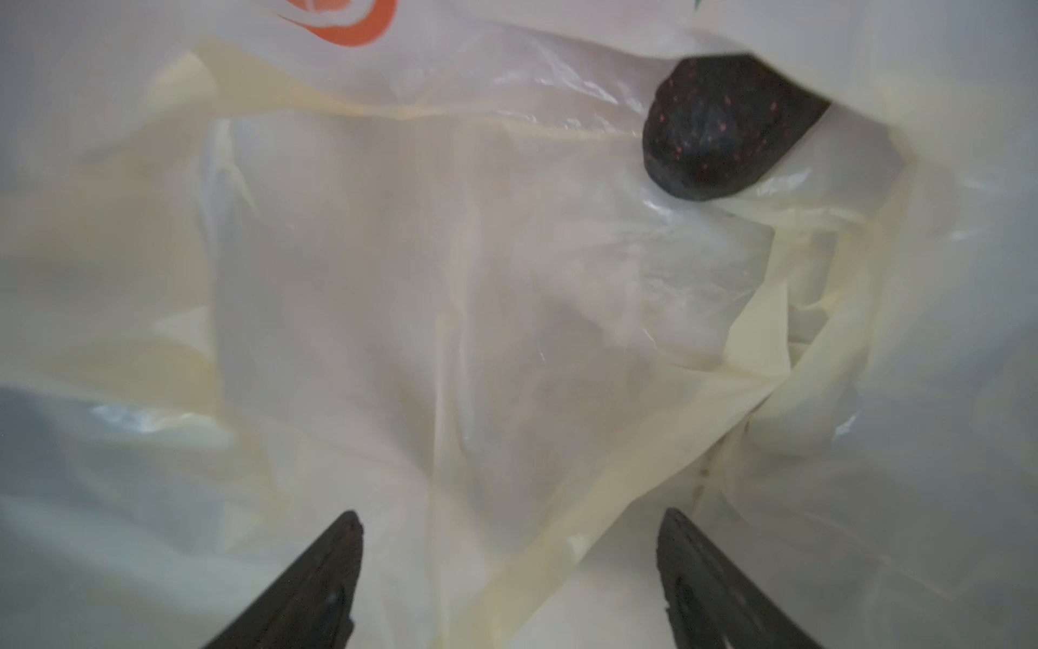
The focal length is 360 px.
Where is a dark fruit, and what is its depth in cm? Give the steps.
Position in the image: (724, 130)
Opposite edges: (666, 78), (772, 167)
Size in the image = sqrt((772 - 666)**2 + (167 - 78)**2) = 138 px
Real size ~ 5.0 cm
Depth = focal length * real size / size in the image = 360 * 5.0 / 138 = 13.0 cm
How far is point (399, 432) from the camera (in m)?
0.197
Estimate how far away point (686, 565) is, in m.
0.079
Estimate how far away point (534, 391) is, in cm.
18.1
